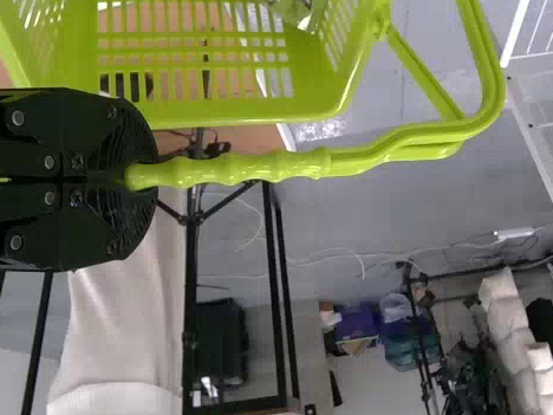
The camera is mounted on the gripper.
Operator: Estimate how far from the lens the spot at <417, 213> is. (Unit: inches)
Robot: 92.6 inches
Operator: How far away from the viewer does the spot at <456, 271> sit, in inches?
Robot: 123.5 inches
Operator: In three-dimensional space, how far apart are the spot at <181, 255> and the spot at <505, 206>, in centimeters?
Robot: 180.4 centimeters
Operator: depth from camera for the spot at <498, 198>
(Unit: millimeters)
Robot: 2270 millimeters
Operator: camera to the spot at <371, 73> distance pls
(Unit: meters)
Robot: 1.497 meters
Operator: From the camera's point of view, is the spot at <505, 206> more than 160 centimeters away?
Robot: Yes
